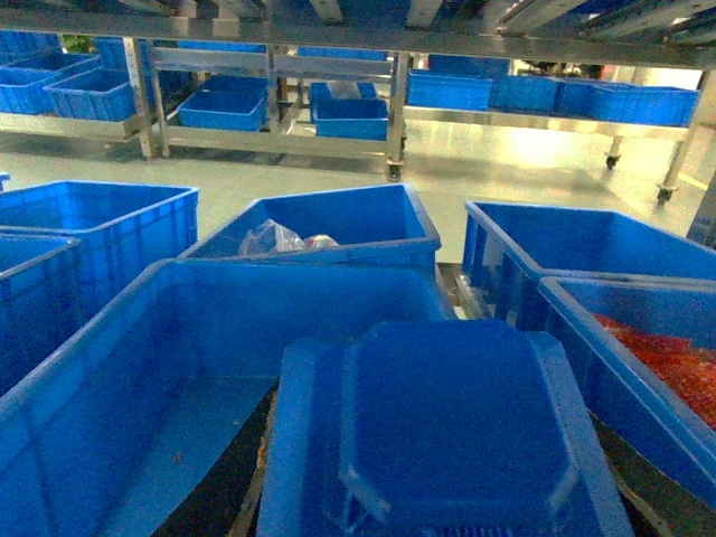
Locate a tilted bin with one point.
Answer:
[369, 218]

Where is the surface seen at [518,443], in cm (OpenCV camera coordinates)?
(2.2, 2.4, 6.5)

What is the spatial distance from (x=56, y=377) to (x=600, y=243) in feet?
3.377

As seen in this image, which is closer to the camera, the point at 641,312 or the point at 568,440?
the point at 568,440

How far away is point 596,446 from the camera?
0.066 m

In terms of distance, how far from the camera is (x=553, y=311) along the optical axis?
521mm

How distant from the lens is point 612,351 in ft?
1.214

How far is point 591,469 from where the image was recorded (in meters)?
0.063

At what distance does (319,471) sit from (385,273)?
0.491 meters

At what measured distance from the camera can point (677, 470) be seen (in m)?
0.296

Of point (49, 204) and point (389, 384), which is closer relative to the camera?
point (389, 384)

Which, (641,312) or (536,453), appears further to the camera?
(641,312)

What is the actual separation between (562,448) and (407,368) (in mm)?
24

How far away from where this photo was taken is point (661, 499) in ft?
0.205

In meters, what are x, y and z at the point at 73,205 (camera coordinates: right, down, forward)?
(-0.660, -0.166, 1.010)

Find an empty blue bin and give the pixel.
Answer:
[292,314]

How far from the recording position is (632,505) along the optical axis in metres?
0.062

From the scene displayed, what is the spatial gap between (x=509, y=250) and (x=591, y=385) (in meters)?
0.284

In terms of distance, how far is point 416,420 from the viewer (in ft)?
0.215
